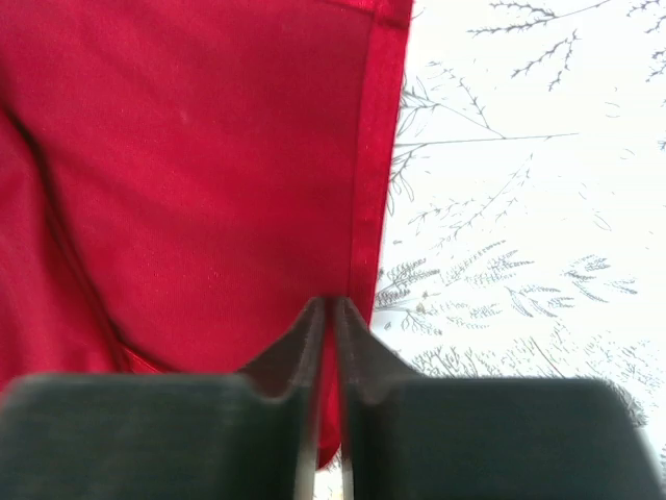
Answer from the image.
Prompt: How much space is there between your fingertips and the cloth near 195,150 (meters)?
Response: 0.070 metres

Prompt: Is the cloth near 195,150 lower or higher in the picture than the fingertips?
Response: higher

